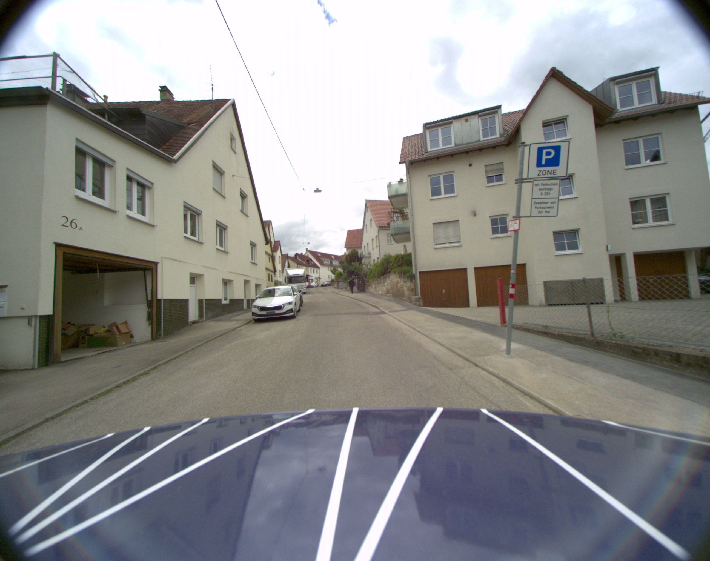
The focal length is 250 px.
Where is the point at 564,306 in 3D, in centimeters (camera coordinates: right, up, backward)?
(900, -102, -1077)

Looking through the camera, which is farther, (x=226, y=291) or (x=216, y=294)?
(x=226, y=291)

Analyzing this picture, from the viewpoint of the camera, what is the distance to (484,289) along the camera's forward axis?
1313 cm

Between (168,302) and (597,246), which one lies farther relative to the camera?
(597,246)

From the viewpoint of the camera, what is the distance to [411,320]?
30.6 ft

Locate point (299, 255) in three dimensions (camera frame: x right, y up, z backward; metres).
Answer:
(-16.83, 8.08, -73.93)

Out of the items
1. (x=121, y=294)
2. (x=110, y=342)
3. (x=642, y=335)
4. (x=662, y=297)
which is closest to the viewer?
(x=642, y=335)

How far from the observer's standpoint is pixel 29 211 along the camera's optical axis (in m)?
5.15

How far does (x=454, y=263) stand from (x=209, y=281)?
12.2 m

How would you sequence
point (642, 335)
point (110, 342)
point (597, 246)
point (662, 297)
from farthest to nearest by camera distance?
point (662, 297)
point (597, 246)
point (110, 342)
point (642, 335)

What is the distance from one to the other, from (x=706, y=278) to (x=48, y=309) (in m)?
25.0

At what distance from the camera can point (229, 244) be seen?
13.4m

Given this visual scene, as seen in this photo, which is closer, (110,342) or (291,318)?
(110,342)

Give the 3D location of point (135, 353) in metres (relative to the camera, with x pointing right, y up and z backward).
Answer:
(-6.02, -1.90, -6.78)

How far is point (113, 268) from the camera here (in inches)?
270

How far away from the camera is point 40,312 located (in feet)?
16.9

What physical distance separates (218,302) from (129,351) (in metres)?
5.03

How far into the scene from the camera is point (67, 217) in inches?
225

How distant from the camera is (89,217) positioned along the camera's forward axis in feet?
20.4

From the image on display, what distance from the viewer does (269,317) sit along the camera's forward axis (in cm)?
998

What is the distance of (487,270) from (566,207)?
166 inches

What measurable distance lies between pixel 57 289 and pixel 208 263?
6.02 metres

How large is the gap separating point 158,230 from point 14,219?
3372 millimetres
